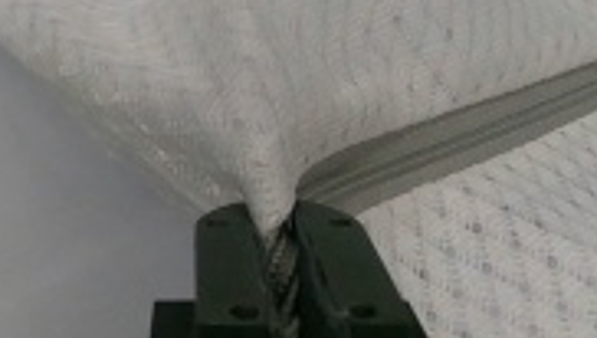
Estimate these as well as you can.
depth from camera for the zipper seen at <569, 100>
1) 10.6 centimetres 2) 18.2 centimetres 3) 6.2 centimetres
2)
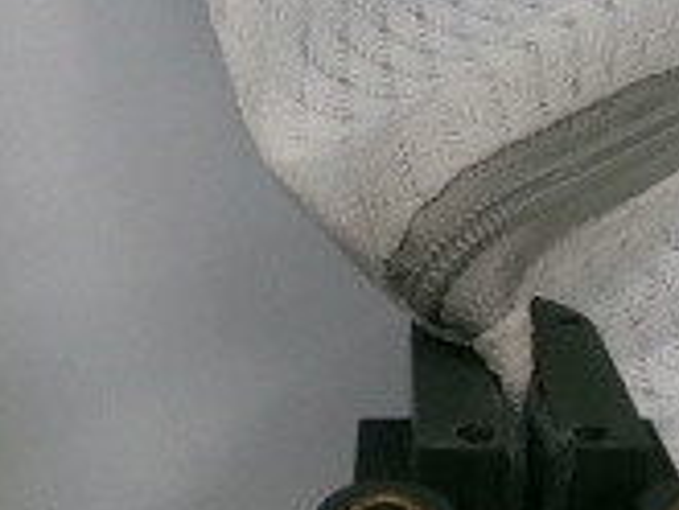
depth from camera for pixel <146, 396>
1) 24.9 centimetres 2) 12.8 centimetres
2)
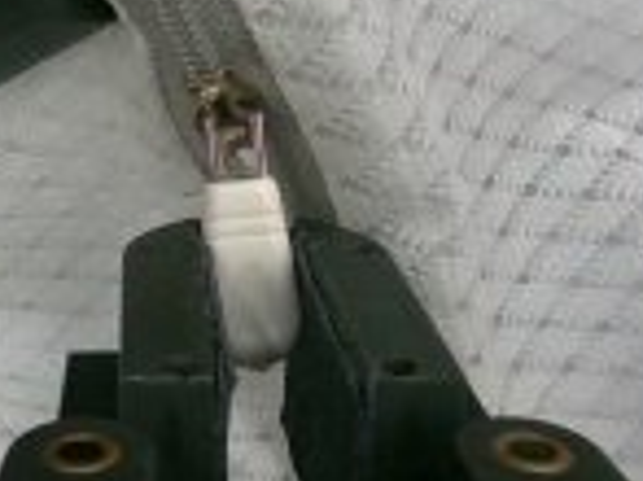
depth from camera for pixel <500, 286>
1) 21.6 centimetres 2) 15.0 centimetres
2)
